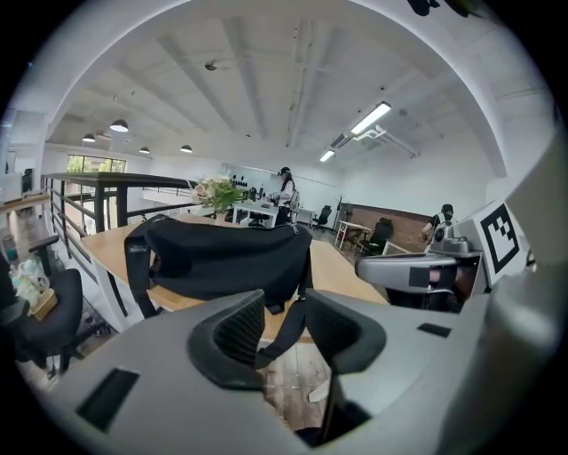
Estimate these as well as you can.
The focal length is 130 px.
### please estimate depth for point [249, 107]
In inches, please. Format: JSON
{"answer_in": 124}

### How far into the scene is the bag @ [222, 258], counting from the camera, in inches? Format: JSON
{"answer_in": 11}

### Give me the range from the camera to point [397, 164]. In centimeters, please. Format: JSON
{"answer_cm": 270}

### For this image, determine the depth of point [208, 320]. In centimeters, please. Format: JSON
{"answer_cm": 6}

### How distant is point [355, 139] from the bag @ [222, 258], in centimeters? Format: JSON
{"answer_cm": 368}

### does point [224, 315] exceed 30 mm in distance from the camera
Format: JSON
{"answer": true}

